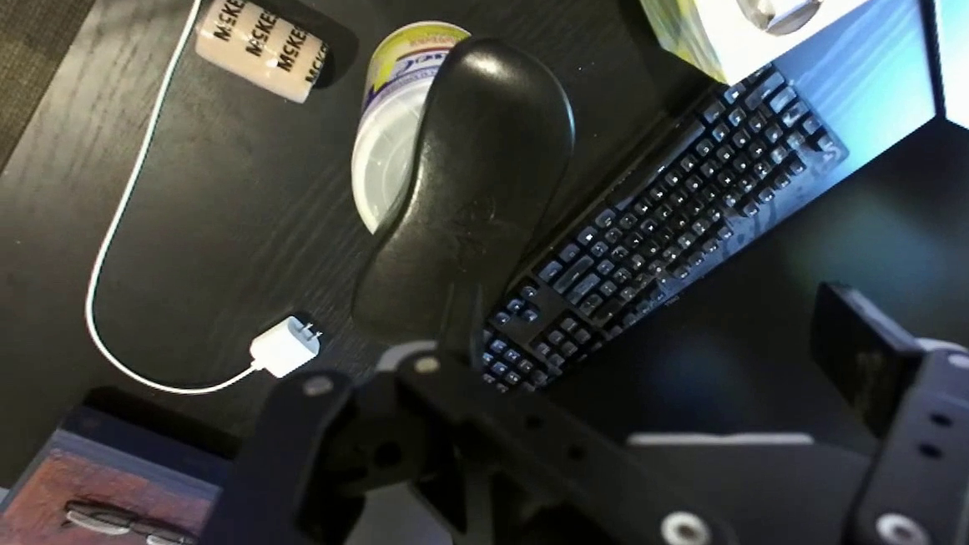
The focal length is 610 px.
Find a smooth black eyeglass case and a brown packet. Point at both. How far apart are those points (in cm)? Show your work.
Smooth black eyeglass case: pixel (476, 194), depth ≈ 28.3 cm
Brown packet: pixel (263, 47), depth ≈ 42.8 cm
Gap in the image plane ≈ 20.0 cm
Depth gap = 42.8 - 28.3 = 14.5 cm
Total distance = √(gap in the image plane² + depth gap²) = √(20.0² + 14.5²) = 24.7 cm
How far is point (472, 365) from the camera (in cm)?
12.6
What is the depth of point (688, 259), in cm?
59.8
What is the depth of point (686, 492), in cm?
7.5
